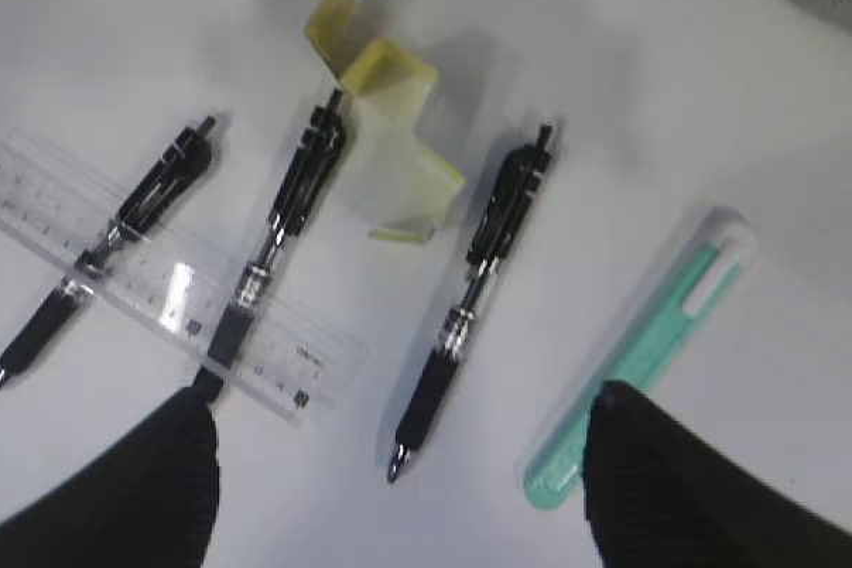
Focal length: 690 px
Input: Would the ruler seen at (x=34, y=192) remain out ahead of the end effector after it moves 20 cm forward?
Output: No.
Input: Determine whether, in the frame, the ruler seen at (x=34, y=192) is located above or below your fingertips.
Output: Above.
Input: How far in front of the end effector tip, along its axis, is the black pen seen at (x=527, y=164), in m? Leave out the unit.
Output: 0.146
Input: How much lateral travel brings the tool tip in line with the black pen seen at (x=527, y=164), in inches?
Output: right by 2.0
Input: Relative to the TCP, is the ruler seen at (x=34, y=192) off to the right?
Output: No.
